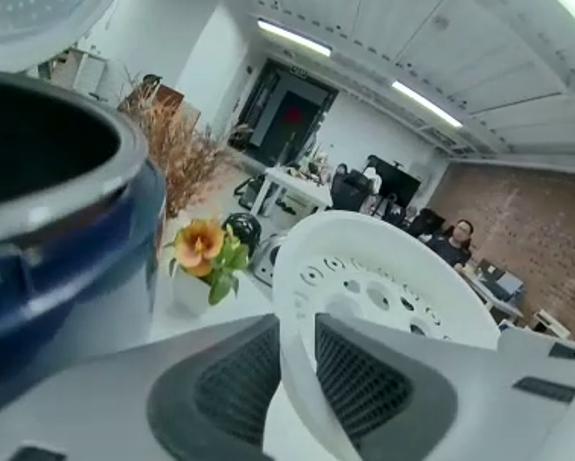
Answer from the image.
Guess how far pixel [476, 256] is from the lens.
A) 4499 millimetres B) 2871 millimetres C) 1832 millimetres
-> B
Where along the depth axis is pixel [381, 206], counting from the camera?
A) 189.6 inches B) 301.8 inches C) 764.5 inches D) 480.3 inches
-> A
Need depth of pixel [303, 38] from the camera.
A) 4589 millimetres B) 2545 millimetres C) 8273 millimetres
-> B
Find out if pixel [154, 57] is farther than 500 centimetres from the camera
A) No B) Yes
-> A
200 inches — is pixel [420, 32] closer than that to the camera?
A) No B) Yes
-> B
